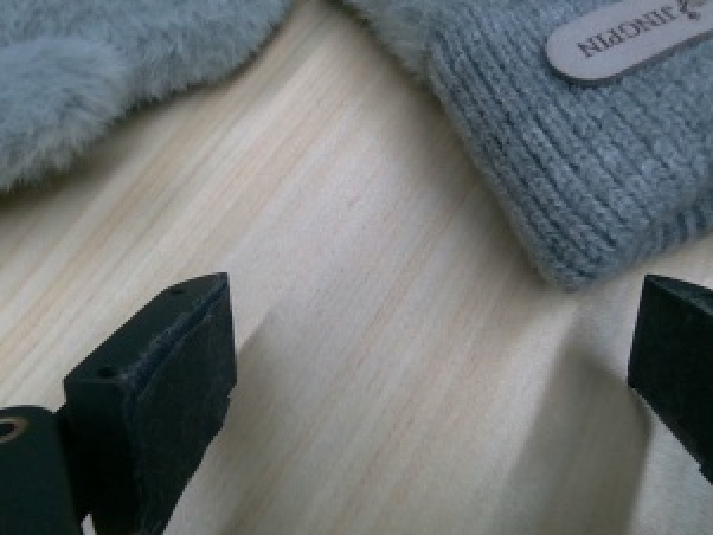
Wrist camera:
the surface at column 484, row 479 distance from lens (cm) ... 10
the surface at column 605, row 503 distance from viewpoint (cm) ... 9
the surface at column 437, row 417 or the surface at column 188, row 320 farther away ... surface at column 437, row 417
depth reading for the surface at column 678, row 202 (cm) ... 10
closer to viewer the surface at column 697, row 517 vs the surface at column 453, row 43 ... surface at column 697, row 517
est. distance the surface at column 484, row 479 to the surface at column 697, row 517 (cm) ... 4
